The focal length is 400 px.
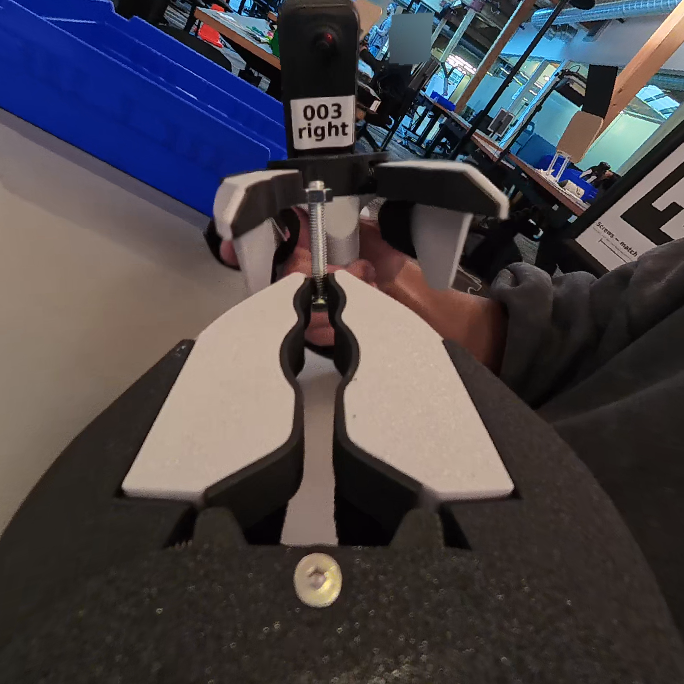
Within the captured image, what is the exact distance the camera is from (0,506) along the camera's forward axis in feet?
0.568

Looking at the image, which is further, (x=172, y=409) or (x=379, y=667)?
(x=172, y=409)

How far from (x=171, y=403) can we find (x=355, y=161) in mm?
174

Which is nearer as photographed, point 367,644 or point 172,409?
point 367,644

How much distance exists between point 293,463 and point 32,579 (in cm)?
3.9

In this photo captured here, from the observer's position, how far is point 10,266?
0.250 meters

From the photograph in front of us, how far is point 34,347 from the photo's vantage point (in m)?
0.225

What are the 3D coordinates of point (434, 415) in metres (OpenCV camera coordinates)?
(0.017, 0.014, 0.078)

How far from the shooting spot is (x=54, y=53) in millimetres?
313

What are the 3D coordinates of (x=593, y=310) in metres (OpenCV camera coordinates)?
(0.217, -0.029, 0.352)

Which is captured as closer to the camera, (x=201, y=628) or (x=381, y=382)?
(x=201, y=628)

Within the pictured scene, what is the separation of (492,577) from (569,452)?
0.101 feet

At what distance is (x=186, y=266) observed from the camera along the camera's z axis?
0.342 meters

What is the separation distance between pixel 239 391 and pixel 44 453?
0.575 feet

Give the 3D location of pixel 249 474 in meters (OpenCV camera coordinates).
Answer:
(-0.015, 0.021, 0.067)

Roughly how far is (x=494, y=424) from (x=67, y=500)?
0.240ft

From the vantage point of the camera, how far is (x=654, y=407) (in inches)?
10.52

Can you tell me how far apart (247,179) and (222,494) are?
0.411 ft

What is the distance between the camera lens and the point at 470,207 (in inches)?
5.64

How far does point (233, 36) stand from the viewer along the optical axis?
1.387 metres

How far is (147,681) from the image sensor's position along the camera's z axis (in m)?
0.044
